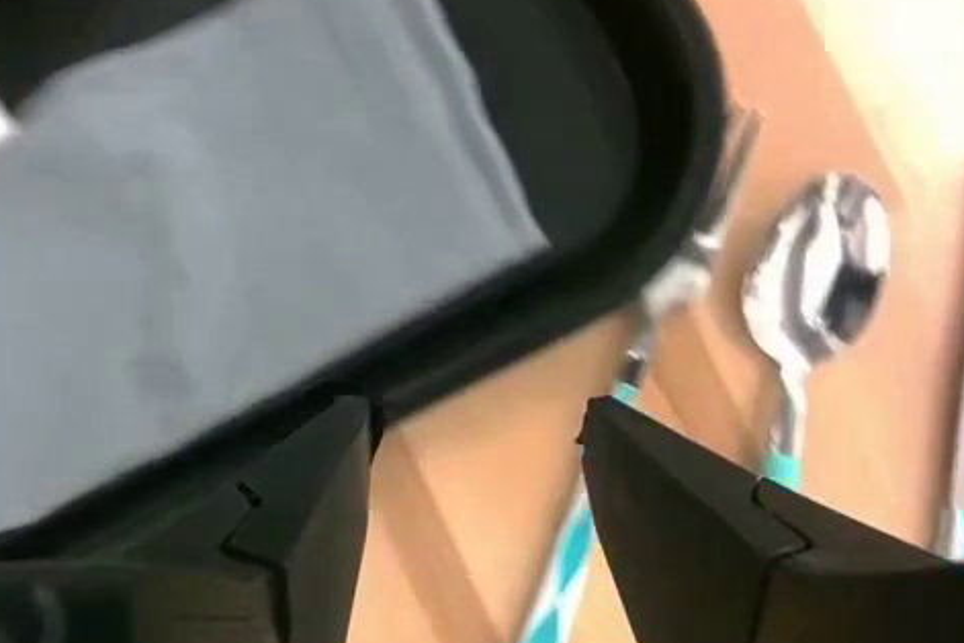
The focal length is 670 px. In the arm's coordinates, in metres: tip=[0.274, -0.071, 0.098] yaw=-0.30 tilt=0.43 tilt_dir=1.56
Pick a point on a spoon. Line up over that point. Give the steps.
Spoon: pixel (821, 261)
Where the gripper would land: (502, 393)
Gap right in the image ≈ 0.096 m
Gap up in the image ≈ 0.040 m
Image right, in the arm's axes = (cos(yaw), sin(yaw)) = (cos(-0.30), sin(-0.30)) = (0.955, -0.296)
Image up, in the arm's axes = (-sin(yaw), cos(yaw)) = (0.296, 0.955)
Move = gap right * image right + gap up * image up = 0.096 * (0.955, -0.296) + 0.040 * (0.296, 0.955) = (0.104, 0.010) m
Target = tip + move = (0.274, -0.071) + (0.104, 0.010) = (0.378, -0.061) m
Length of the move = sqrt(0.104^2 + 0.010^2) = 0.104 m
Already lined up (within 0.02 m)? 0.104 >= 0.02, so no
